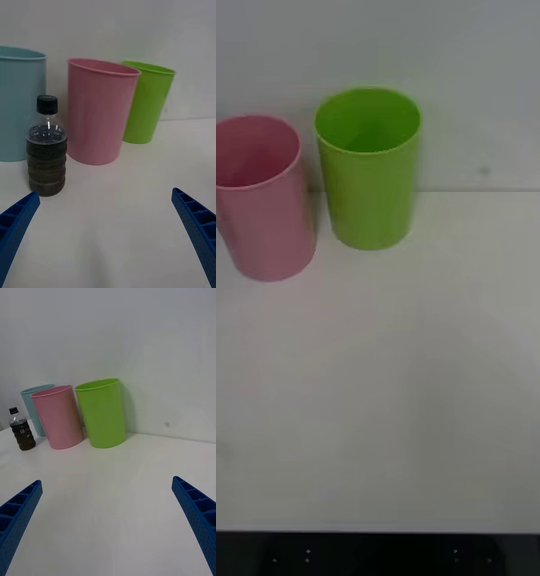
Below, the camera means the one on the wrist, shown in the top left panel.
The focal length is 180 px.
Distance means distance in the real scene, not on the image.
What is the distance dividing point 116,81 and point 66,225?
26.5 centimetres

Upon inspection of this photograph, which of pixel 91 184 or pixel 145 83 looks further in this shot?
pixel 145 83

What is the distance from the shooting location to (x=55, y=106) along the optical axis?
27.0 centimetres

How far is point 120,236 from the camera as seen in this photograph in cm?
27.6

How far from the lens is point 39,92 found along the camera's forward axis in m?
0.367

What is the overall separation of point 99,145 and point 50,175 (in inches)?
5.43

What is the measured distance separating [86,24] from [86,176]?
1.276ft

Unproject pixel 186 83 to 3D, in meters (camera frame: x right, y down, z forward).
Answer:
(0.312, -0.239, 0.688)

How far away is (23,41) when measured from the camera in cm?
42.5

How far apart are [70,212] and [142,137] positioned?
33.2cm

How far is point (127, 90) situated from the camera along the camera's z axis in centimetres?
35.6

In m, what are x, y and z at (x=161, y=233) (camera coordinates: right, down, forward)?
(0.090, 0.146, 0.289)

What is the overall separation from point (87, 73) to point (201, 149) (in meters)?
0.465

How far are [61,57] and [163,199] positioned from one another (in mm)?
438

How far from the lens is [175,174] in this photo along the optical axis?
1.458 ft

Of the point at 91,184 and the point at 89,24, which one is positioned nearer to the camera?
the point at 91,184

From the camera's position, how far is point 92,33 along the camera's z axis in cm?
47.3

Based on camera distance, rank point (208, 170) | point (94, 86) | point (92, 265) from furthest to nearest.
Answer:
point (208, 170), point (94, 86), point (92, 265)

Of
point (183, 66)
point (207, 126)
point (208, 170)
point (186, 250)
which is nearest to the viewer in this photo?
point (186, 250)

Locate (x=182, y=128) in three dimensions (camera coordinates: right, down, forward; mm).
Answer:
(314, -71, 736)

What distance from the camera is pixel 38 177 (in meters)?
0.307

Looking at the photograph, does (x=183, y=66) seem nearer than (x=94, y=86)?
No

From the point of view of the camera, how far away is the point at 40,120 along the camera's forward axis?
274 mm
